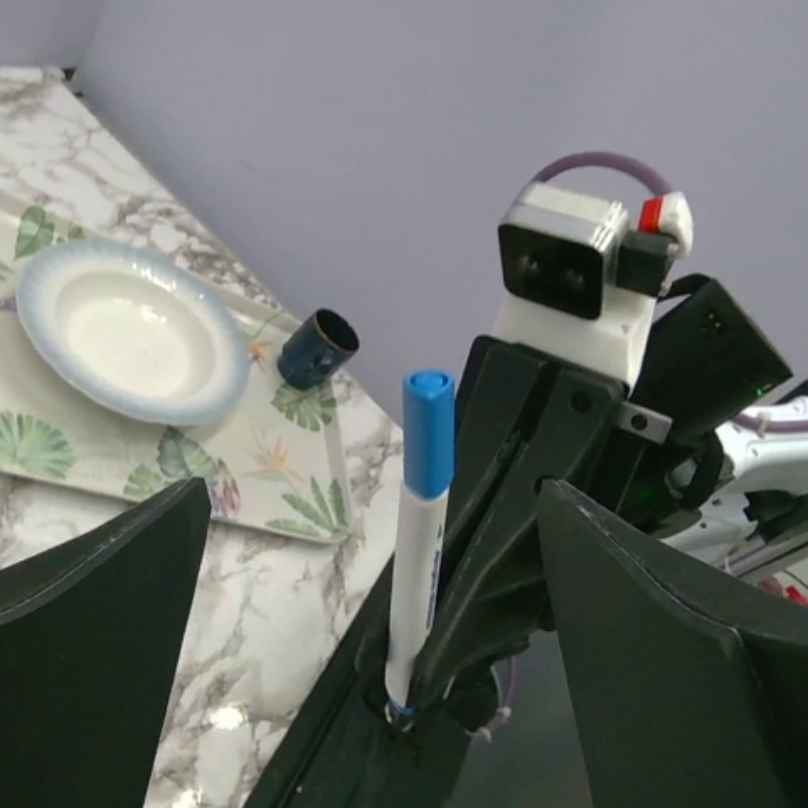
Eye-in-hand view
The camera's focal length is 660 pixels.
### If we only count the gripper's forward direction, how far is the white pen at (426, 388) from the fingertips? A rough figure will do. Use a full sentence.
For the fingertips to be even with the white pen at (426, 388), the arm must advance 2 cm.

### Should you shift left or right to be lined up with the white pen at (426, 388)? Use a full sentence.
From the hand's current position, the white pen at (426, 388) is to the right.

